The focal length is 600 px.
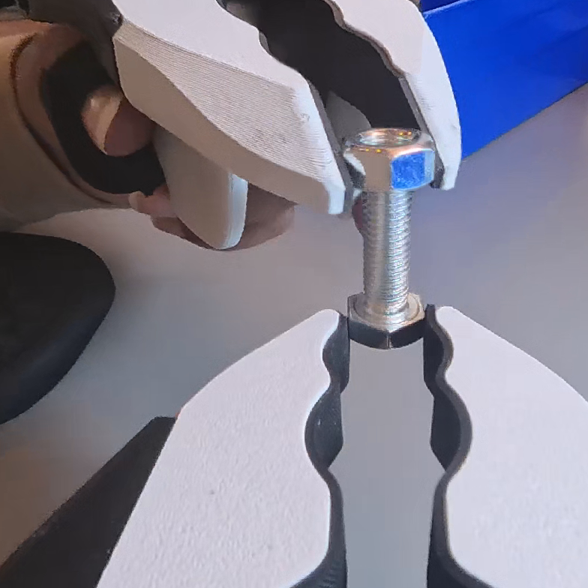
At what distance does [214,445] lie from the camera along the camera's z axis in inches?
3.56

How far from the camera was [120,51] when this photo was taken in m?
0.130

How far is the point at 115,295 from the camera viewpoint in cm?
31.8

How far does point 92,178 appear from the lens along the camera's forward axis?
0.169m

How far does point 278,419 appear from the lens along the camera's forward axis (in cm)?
9.4

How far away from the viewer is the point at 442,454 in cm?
10.6

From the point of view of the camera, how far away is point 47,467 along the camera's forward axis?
235mm

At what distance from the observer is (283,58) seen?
6.59 inches

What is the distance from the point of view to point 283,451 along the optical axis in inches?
3.45
